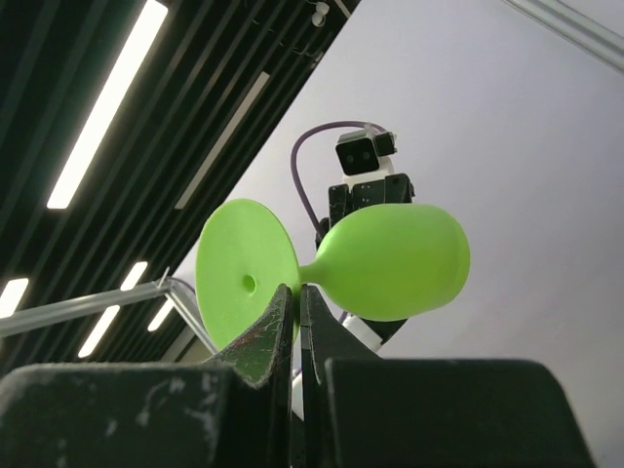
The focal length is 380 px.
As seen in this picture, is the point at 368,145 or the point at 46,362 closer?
the point at 368,145

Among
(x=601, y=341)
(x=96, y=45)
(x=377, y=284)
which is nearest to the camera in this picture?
(x=377, y=284)

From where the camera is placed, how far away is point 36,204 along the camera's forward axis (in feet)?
6.171

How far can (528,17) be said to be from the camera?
2.203 ft

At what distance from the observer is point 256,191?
37.40 inches

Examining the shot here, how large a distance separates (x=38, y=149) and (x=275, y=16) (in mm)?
1376

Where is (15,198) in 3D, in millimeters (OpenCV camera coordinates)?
(-1389, -182, 1767)

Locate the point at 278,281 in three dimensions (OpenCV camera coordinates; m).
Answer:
(-0.014, 0.019, 0.164)

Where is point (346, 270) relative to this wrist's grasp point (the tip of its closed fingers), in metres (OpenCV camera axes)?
(0.020, -0.005, 0.027)

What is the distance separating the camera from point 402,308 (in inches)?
7.41

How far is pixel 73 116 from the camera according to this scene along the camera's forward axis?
5.584ft

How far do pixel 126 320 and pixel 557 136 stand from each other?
3530 millimetres

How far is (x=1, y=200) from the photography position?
173.0cm

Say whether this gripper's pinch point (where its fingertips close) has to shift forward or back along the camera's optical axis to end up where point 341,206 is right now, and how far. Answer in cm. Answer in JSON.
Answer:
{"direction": "forward", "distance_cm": 24.1}

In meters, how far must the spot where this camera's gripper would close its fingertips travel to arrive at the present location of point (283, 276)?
0.015

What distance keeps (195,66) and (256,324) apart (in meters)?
2.168

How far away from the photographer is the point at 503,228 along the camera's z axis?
2.360 feet

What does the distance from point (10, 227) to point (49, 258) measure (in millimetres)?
386

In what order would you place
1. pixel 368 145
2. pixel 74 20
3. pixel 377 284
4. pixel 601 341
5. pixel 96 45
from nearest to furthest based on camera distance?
pixel 377 284 → pixel 368 145 → pixel 601 341 → pixel 74 20 → pixel 96 45

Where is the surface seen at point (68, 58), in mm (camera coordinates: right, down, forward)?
(-969, -710, 1505)

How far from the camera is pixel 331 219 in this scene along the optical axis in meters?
0.388

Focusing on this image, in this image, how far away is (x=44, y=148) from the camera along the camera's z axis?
171.3 cm

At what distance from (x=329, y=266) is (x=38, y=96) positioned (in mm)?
1864

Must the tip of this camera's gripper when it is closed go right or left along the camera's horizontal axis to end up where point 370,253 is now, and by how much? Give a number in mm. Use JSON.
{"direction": "right", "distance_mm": 31}

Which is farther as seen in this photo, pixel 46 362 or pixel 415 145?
pixel 46 362

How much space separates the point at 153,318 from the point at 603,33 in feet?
12.576

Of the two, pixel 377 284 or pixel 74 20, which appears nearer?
pixel 377 284
